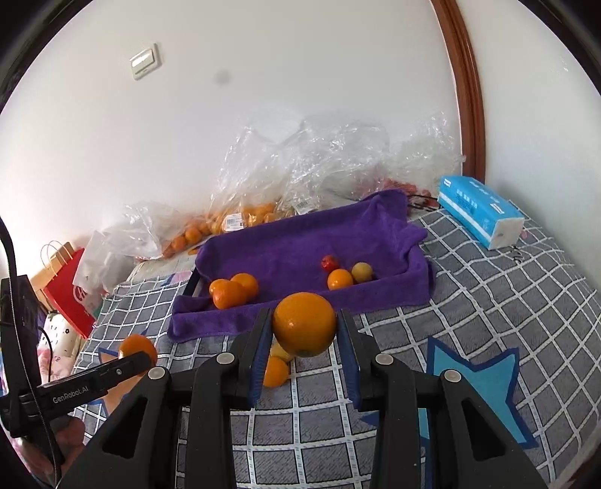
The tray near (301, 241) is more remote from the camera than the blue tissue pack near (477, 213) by 129 mm.
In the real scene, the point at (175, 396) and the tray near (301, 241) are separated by 354 mm, point to point.
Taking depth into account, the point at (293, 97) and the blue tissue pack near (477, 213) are 440 mm apart.
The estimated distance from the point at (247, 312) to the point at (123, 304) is 332 mm.
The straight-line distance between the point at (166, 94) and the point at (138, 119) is 109 mm.
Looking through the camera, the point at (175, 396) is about 62 mm away.
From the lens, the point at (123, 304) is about 364 mm away.
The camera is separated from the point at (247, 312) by 253 mm.
